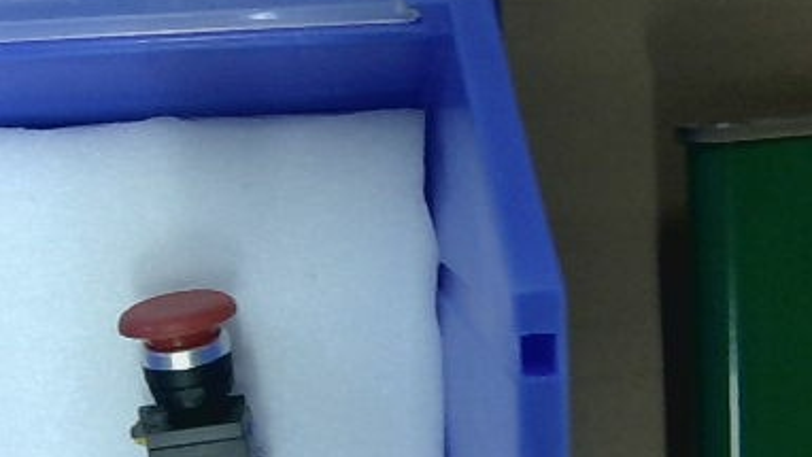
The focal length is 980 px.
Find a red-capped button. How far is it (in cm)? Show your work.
Position in the image: (173, 322)
Endpoints: (119, 330), (235, 311)
Span in pixels = sqrt((235 - 119)^2 + (330 - 311)^2) = 118 px
Actual span ≈ 3.7 cm
Distance from the camera = focal length * actual span / span in pixels = 980 * 3.7 / 118 = 30.7 cm
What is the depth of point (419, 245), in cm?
32.8
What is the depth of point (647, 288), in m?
0.36
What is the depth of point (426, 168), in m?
0.33
